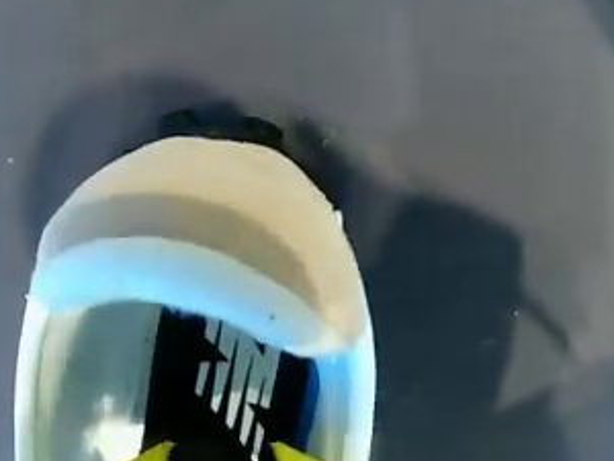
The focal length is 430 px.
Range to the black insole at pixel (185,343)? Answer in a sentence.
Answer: The camera depth at the black insole at pixel (185,343) is 12.4 cm.
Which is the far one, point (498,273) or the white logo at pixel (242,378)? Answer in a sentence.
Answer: Of point (498,273) and the white logo at pixel (242,378), the more distant from the viewpoint is point (498,273).
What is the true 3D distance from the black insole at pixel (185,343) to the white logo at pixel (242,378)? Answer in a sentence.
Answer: The black insole at pixel (185,343) and the white logo at pixel (242,378) sit about 2.0 cm from each other.
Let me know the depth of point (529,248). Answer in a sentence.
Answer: The camera depth at point (529,248) is 19.0 cm.
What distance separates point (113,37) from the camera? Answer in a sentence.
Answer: The distance between the camera and point (113,37) comes out to 15.6 cm.
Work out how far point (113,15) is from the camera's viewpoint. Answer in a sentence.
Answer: Seen from the camera, point (113,15) lies at a depth of 15.6 cm.
